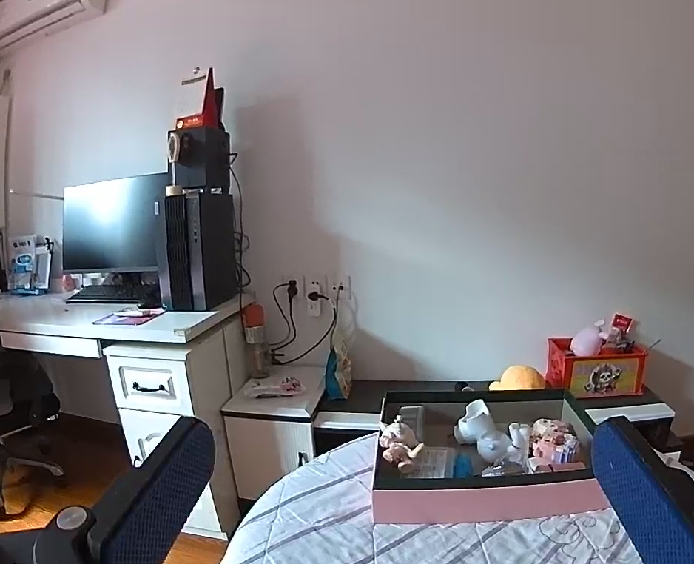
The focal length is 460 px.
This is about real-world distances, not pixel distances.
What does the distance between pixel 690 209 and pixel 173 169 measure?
6.096 feet

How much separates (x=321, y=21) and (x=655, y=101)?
1.302 metres

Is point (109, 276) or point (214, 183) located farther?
point (109, 276)

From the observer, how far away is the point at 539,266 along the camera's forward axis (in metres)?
1.493

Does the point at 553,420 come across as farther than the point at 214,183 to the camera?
No

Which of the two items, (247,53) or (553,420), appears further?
(247,53)

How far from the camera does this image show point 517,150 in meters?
1.455

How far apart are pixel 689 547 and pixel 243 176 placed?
167.4 cm

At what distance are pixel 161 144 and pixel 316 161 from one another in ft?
2.124

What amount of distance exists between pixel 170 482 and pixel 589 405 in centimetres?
147.4

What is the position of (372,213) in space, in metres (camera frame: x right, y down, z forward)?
(0.086, -0.236, 1.558)

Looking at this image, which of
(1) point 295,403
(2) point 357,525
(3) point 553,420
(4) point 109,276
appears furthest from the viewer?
(4) point 109,276

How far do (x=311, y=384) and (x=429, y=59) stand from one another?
1.192m

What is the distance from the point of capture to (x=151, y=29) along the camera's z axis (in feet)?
5.248

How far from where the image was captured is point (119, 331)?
1187mm

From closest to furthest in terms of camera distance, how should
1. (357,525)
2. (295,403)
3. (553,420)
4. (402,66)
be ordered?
1. (357,525)
2. (553,420)
3. (295,403)
4. (402,66)

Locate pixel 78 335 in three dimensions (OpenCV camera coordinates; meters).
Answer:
(-0.813, 0.155, 1.197)

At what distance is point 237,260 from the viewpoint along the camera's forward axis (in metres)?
1.642

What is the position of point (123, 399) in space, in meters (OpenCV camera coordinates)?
(-0.674, 0.341, 1.211)

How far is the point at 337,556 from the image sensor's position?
0.374 meters

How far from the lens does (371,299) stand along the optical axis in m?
1.598

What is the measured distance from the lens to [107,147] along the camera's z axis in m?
1.691

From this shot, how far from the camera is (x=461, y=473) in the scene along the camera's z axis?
0.471m
